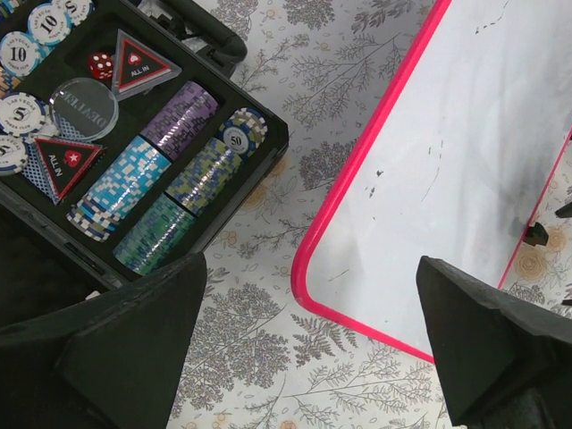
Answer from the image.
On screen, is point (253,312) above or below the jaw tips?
Below

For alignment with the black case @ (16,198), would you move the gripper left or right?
Left

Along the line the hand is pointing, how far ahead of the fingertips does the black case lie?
14.8 cm

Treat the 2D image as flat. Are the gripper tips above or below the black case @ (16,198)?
Below

